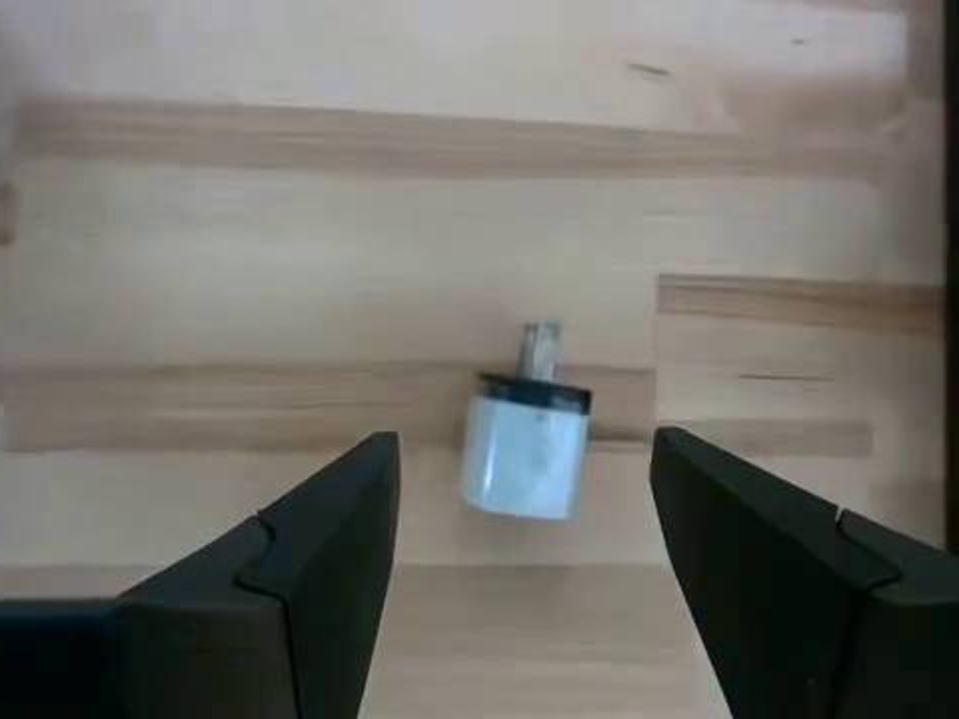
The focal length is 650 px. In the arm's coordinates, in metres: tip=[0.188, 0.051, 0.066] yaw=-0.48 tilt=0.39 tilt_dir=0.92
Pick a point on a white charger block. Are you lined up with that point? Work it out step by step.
White charger block: pixel (526, 436)
Going straight down, the gripper lands at: (511, 439)
Offset right in the image: about 0.004 m
Offset up in the image: about 0.001 m
Image right, in the arm's axes = (cos(yaw), sin(yaw)) = (cos(-0.48), sin(-0.48)) = (0.887, -0.462)
Image up, in the arm's axes = (-sin(yaw), cos(yaw)) = (0.462, 0.887)
Move = offset right * image right + offset up * image up = 0.004 * (0.887, -0.462) + 0.001 * (0.462, 0.887) = (0.004, -0.001) m
Target = tip + move = (0.188, 0.051) + (0.004, -0.001) = (0.192, 0.050) m
Length of the move = sqrt(0.004^2 + (-0.001)^2) = 0.004 m
Lined up (within 0.02 m)? 0.004 < 0.02, so yes
